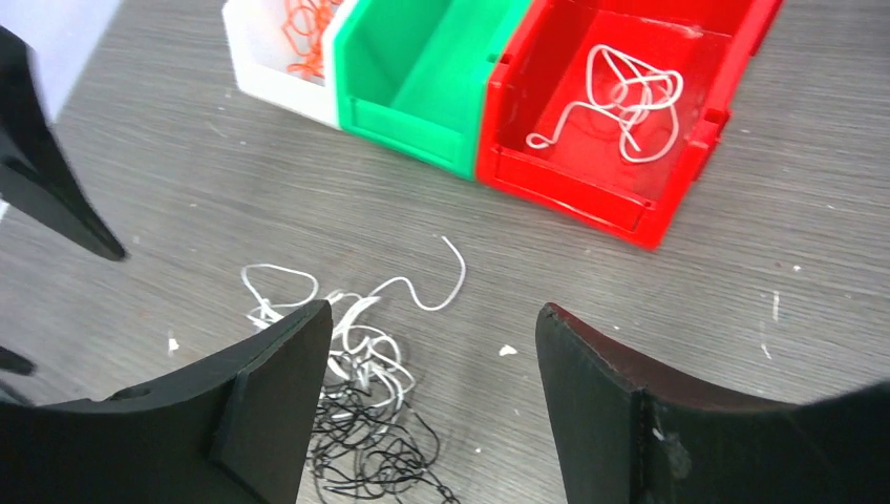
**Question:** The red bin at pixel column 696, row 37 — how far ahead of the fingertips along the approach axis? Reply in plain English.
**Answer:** Ignoring sideways offset, the red bin at pixel column 696, row 37 is ahead of the fingertips along the tool axis by 232 millimetres.

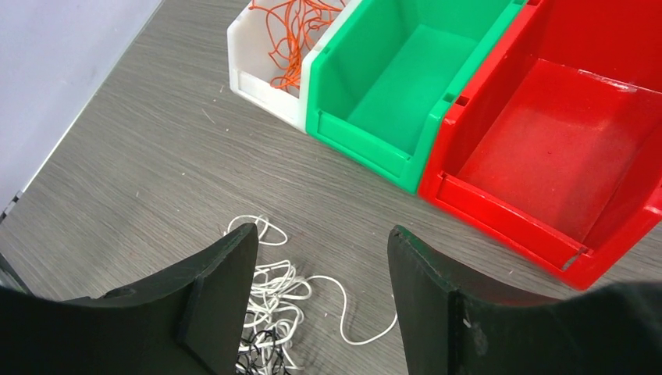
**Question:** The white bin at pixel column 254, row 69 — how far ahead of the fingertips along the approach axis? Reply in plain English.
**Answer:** Ignoring sideways offset, the white bin at pixel column 254, row 69 is ahead of the fingertips along the tool axis by 259 millimetres.

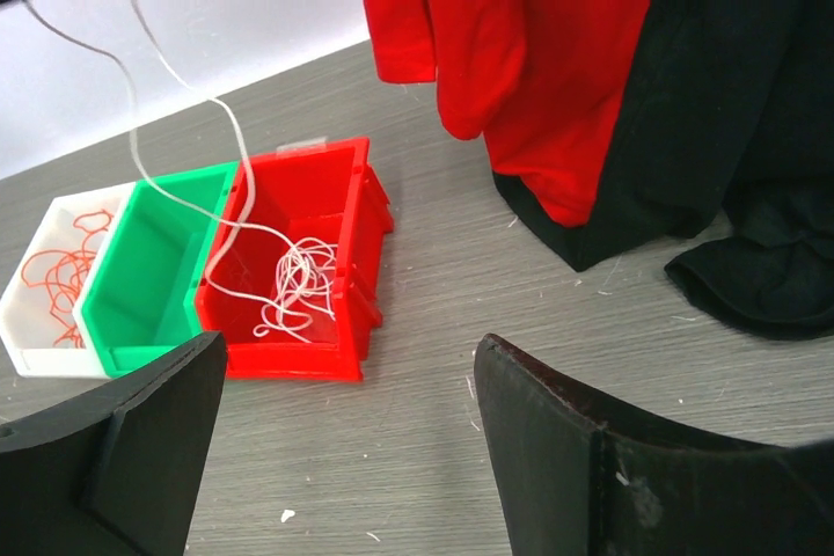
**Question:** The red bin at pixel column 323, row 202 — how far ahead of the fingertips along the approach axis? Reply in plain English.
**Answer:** Ignoring sideways offset, the red bin at pixel column 323, row 202 is ahead of the fingertips along the tool axis by 264 millimetres.

